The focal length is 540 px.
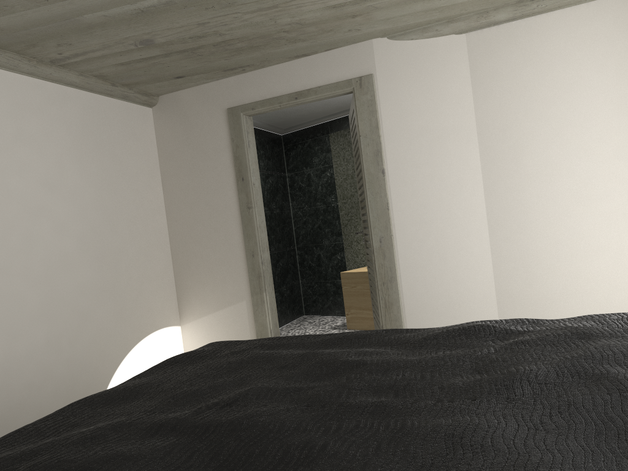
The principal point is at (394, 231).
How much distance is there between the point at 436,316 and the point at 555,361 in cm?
255

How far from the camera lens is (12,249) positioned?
367 centimetres

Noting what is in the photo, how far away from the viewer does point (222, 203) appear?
5.03m

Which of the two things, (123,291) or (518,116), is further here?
(123,291)

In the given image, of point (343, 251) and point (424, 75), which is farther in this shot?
point (343, 251)

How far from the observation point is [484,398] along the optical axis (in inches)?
61.1

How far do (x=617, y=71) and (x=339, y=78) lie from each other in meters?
2.15

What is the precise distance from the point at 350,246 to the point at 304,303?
1404 millimetres

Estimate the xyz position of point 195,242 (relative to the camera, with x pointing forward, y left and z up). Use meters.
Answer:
(5.19, 1.93, -0.11)

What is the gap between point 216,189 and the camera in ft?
16.6

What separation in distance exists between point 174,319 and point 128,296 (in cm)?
67

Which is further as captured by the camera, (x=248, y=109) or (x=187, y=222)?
(x=187, y=222)

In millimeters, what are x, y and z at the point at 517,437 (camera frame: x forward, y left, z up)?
(1284, -294, -494)

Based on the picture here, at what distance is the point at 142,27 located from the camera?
11.7ft

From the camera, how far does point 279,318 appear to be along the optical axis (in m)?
7.48

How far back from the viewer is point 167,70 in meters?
4.51

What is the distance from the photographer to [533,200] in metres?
4.05

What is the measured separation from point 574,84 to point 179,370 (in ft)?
10.5

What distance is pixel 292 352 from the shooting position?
244cm

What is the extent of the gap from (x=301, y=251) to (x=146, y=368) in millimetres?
3608

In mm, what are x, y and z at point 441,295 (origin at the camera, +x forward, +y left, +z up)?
(4312, -377, -518)

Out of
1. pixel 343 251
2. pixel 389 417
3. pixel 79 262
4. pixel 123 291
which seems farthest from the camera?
pixel 343 251

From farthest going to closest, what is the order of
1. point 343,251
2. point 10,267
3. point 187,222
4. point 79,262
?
point 343,251 > point 187,222 > point 79,262 > point 10,267
